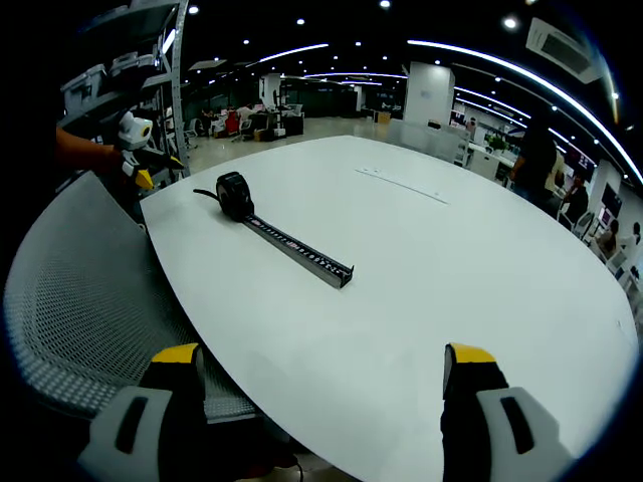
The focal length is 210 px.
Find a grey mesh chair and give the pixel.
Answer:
(80, 301)

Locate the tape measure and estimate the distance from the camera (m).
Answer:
(235, 194), 0.354 m

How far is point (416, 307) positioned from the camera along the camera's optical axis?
9.84 inches

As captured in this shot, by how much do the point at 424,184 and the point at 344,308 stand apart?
531 millimetres

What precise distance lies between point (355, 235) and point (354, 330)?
7.17 inches

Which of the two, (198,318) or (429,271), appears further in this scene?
(429,271)

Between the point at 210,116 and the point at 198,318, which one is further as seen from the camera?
the point at 210,116

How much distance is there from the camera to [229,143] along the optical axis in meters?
4.35

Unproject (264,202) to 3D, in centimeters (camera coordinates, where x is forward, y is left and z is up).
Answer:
(45.0, 13.5, 10.2)

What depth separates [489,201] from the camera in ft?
1.88

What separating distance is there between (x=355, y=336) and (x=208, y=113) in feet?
22.30

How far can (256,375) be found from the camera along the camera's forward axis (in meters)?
0.18

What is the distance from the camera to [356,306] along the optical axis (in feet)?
0.83

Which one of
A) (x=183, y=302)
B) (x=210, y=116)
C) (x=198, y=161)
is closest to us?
(x=183, y=302)

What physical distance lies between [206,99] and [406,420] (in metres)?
7.22

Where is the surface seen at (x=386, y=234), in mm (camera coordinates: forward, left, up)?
(371, -109, 25)

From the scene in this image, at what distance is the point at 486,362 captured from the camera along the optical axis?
6.7cm

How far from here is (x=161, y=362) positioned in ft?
0.22

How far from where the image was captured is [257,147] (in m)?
3.89
